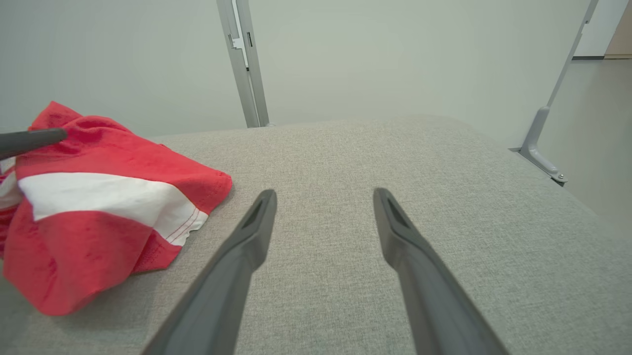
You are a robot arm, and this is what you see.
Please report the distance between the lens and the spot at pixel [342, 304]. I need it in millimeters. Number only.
177

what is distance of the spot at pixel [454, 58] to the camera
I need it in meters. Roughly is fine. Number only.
0.72

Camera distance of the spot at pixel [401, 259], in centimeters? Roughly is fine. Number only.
8

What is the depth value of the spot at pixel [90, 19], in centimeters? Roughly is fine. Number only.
59

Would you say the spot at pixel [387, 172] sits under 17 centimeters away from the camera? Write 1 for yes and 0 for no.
0

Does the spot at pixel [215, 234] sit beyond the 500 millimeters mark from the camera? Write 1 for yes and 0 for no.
0

